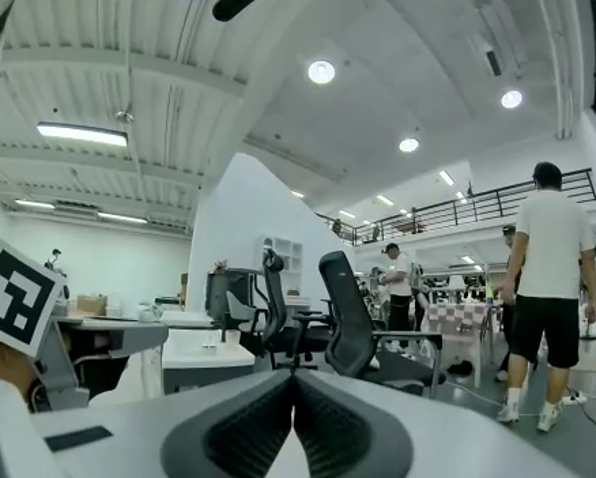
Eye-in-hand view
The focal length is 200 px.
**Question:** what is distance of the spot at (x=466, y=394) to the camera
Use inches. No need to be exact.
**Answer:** 48 in.

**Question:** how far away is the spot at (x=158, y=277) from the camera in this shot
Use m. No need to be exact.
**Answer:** 4.33 m.

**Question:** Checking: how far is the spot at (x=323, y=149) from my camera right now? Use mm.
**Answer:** 7165 mm.

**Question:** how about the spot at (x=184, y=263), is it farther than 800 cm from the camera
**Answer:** No.

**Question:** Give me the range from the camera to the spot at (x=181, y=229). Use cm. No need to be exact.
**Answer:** 482 cm.

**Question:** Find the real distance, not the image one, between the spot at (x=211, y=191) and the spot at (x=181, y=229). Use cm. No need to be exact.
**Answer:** 253 cm.

